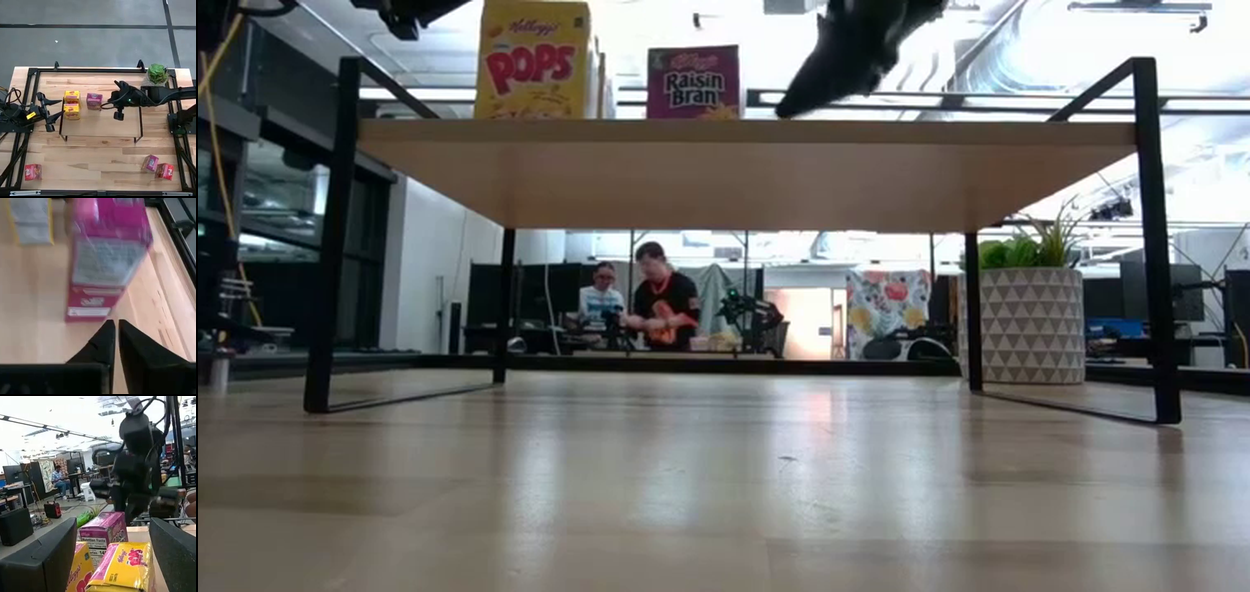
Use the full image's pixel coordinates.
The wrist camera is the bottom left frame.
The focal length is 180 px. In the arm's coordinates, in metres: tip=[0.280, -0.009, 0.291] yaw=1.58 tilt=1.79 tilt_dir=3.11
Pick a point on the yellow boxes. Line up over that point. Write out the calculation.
Yellow boxes: pixel (114, 570)
Going straight down, the gripper lands at: (124, 585)
Offset right in the picture ≈ -0.005 m
Offset up in the picture ≈ 0.017 m
Picture right, in the arm's axes = (cos(yaw), sin(yaw)) = (cos(1.58), sin(1.58)) = (-0.009, 1.000)
Picture up, in the arm's axes = (-sin(yaw), cos(yaw)) = (-1.000, -0.009)
Move = offset right × picture right + offset up × picture up = -0.005 × (-0.009, 1.000) + 0.017 × (-1.000, -0.009) = (-0.017, -0.005) m
New position = tip + move = (0.280, -0.009) + (-0.017, -0.005) = (0.263, -0.014) m
Distance to move = √((-0.017)² + (-0.005)²) = 0.018 m
Already lined up (within 0.02 m)? 0.018 < 0.02, so yes
